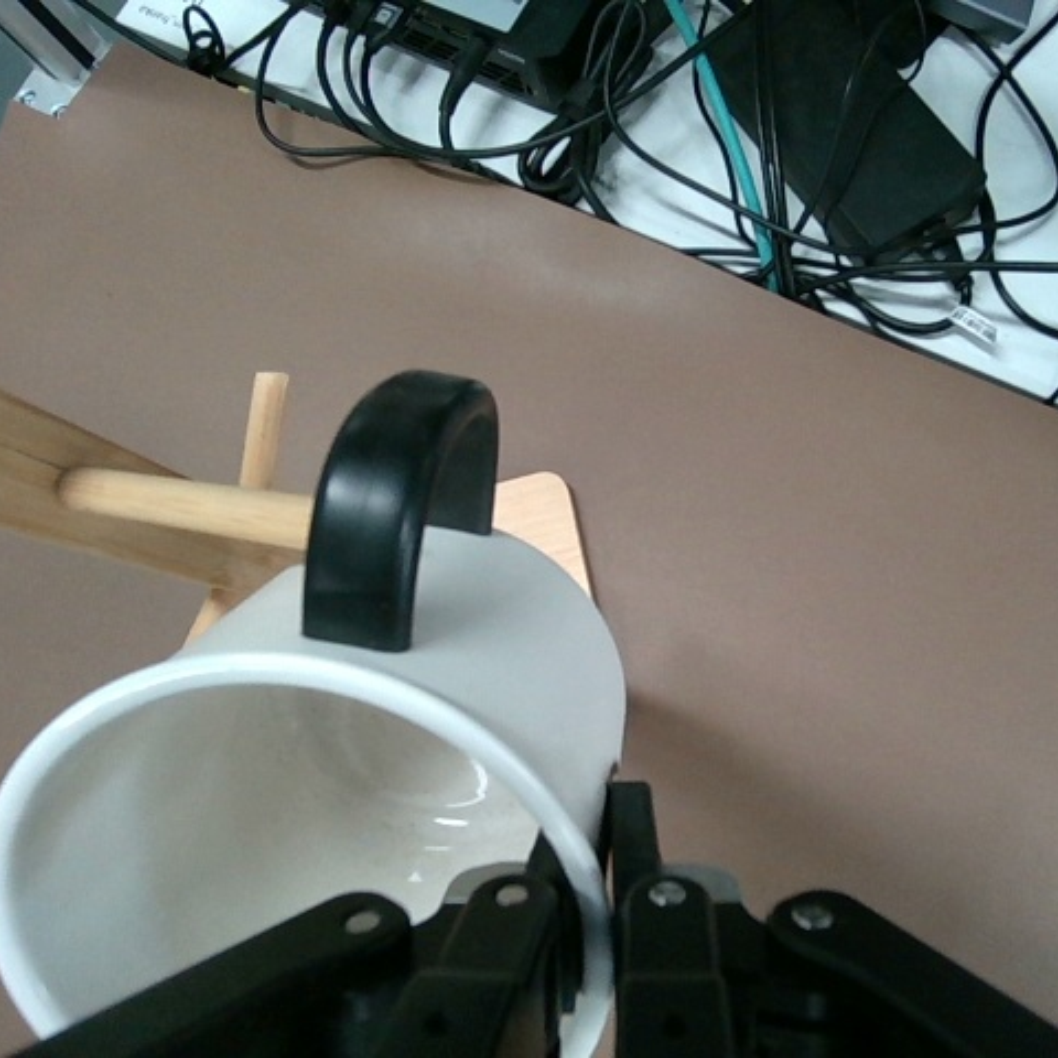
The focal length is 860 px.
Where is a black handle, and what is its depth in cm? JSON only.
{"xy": [413, 461], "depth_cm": 12.3}
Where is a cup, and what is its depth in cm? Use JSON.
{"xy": [378, 728], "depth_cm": 20.5}
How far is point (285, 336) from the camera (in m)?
0.537
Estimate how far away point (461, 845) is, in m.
0.209
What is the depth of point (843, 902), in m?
0.116
